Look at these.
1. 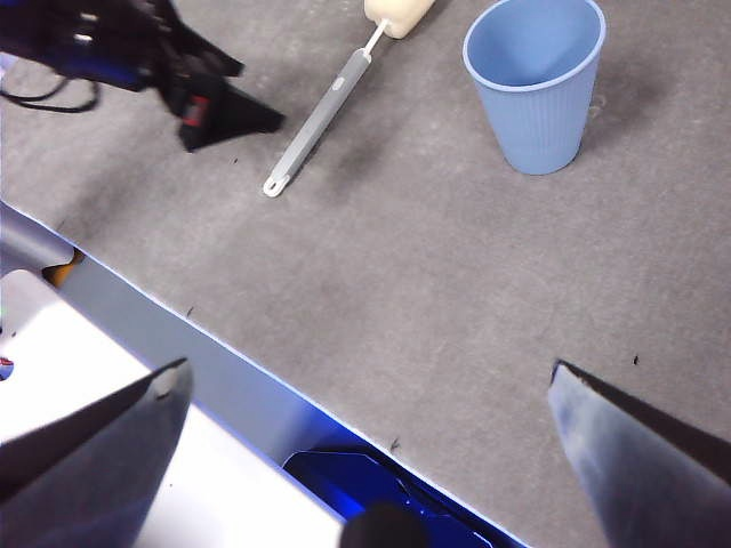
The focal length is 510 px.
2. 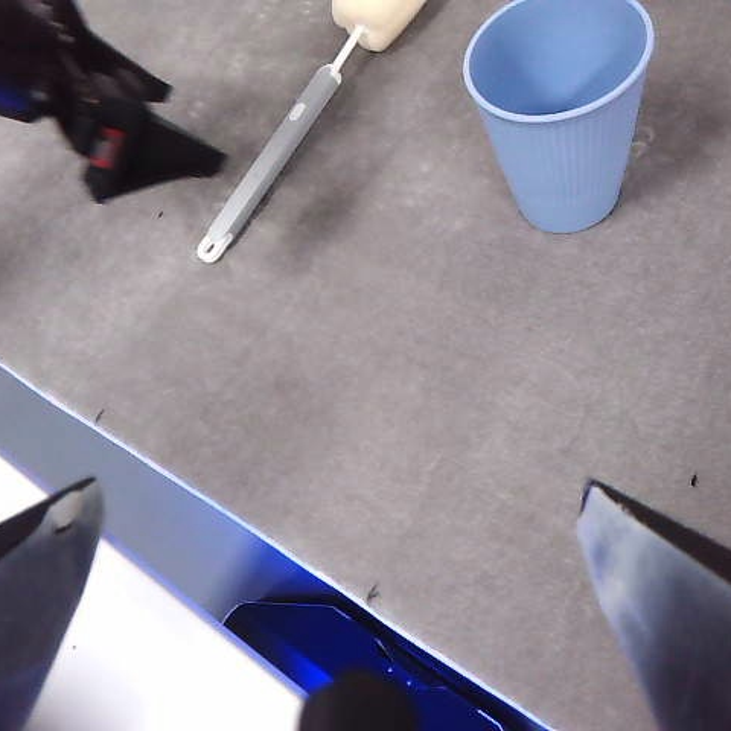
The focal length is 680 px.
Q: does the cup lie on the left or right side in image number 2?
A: Right.
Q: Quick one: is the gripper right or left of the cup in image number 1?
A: Left.
